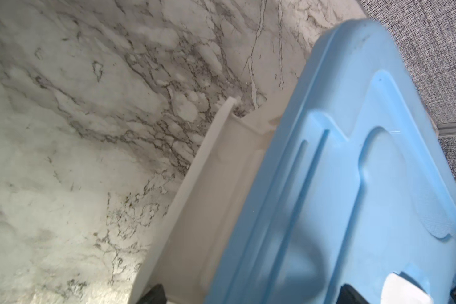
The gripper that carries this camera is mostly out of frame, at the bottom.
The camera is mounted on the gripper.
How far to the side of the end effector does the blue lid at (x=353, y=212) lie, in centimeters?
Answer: Roughly 5.5 centimeters right.
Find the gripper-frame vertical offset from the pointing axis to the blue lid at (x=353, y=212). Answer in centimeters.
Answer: It's 2.5 centimeters up in the gripper's frame.
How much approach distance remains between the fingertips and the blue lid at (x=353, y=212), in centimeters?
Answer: Approximately 2.8 centimeters.
